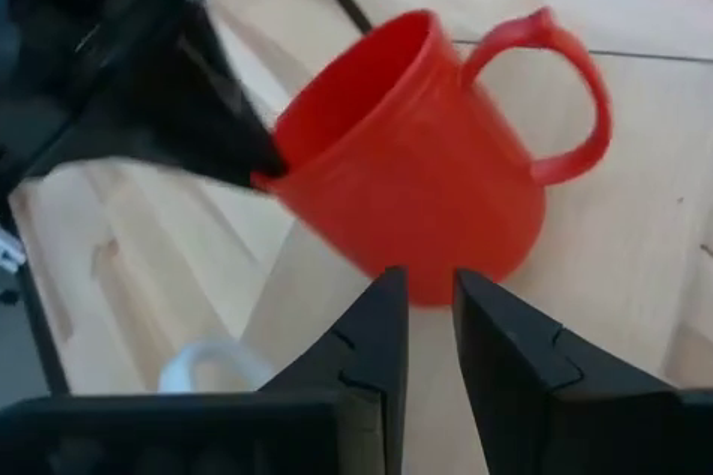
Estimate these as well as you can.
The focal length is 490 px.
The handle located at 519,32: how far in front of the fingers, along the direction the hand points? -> 5.2 centimeters
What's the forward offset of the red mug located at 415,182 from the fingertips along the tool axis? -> 5.0 centimeters
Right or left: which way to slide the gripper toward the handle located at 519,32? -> Right
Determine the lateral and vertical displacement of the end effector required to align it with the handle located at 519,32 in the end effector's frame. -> Right by 2.4 centimeters and up by 5.3 centimeters
